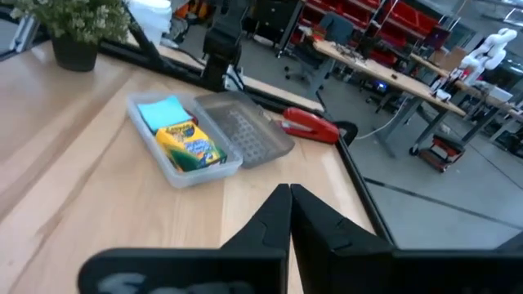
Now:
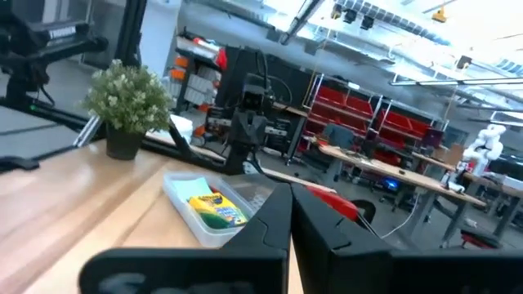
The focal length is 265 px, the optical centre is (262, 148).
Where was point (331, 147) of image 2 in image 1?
[326, 43]
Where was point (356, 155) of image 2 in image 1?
[351, 54]
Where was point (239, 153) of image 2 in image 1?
[218, 65]
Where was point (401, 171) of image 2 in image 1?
[394, 76]
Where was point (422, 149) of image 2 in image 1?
[422, 49]
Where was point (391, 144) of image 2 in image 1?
[391, 41]
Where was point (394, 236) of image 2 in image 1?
[372, 137]
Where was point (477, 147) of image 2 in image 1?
[479, 54]
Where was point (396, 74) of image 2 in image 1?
out of view
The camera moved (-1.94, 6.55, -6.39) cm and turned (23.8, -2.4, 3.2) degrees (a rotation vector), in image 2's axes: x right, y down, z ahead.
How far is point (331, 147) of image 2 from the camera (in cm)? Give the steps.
Same point in image 1: (326, 43)
Lens distortion: small
With the camera's turn undone = (326, 43) rotated by (-23.8, 2.4, -3.2) degrees = (330, 154)
Shift in y = 154 - 147 = 7 px, too small to triangulate
Estimated depth ≈ 286.1 cm
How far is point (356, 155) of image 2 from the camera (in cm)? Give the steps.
Same point in image 1: (351, 54)
Lens distortion: small
With the camera's turn undone = (351, 54) rotated by (-23.8, 2.4, -3.2) degrees = (356, 162)
Shift in y = 162 - 155 = 7 px, too small to triangulate
Estimated depth ≈ 285.0 cm
